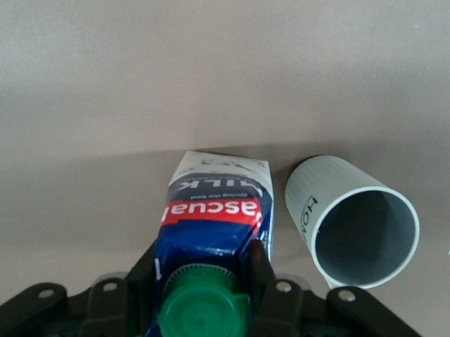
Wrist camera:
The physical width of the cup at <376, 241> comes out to 78 millimetres.
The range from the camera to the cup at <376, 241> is 302 millimetres.
